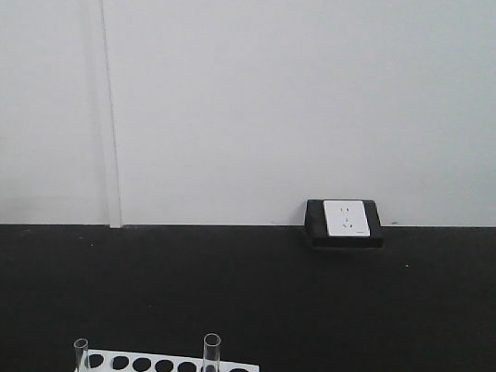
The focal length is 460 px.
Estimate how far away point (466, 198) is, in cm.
101.2
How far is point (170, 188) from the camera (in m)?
1.021
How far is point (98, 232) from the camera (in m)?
1.037
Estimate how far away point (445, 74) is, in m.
0.906
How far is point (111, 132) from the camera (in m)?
0.953
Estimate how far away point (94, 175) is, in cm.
100.7
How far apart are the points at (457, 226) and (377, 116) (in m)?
0.333
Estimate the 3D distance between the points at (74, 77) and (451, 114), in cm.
77.4
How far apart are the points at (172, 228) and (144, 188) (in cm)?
11.5
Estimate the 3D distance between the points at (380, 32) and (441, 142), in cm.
27.6
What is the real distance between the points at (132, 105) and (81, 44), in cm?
15.1
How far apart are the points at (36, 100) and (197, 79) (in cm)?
33.8
